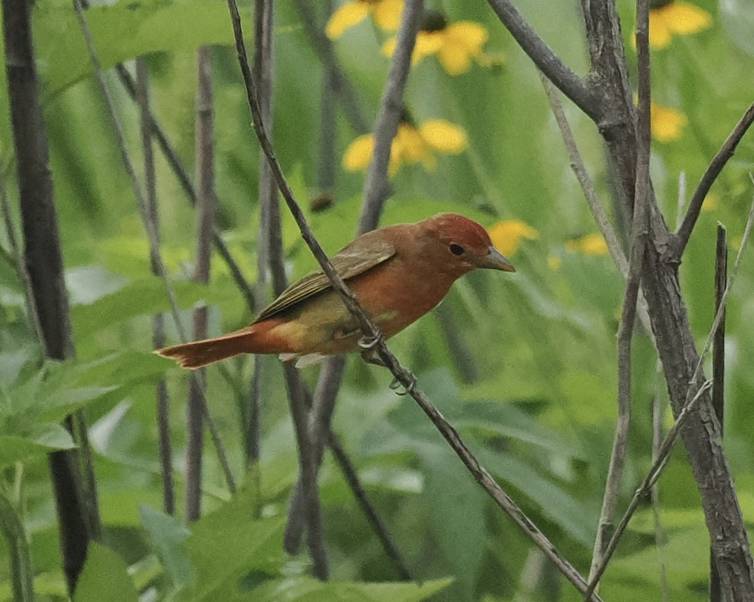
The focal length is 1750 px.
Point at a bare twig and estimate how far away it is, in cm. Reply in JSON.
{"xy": [158, 316], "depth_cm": 89.5}
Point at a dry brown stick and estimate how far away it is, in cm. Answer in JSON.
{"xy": [201, 275], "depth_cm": 87.2}
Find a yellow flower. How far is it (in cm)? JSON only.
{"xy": [409, 146], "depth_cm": 113.0}
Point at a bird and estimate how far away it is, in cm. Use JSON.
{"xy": [374, 282], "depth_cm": 81.7}
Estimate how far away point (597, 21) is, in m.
0.617
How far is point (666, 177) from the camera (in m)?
1.140
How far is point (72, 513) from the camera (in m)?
0.743
